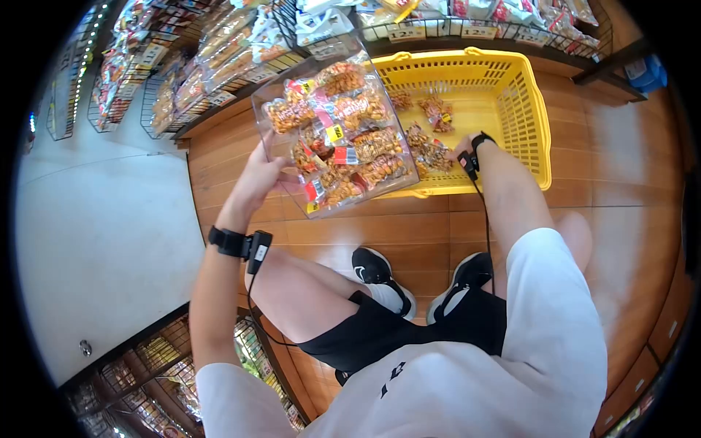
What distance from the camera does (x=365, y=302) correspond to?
18.83 inches

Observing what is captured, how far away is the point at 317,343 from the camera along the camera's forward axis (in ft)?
1.442

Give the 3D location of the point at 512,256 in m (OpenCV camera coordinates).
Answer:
(0.173, 0.036, 0.213)

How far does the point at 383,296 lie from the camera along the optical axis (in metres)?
0.629

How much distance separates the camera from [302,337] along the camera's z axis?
0.407 meters

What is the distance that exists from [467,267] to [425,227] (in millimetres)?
195

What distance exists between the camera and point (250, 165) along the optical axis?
308mm

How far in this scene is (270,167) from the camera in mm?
315

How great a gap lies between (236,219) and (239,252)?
0.050 meters

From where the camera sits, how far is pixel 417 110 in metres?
0.613

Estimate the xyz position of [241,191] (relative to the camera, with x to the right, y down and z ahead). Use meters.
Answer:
(-0.169, -0.049, 0.286)

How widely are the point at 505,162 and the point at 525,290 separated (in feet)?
0.639

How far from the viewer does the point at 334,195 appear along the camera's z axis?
1.282ft

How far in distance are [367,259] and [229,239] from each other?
512mm

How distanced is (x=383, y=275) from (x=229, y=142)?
0.947m

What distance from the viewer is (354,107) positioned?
1.029ft

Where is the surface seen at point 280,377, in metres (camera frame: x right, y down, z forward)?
(-0.477, 0.902, 1.051)
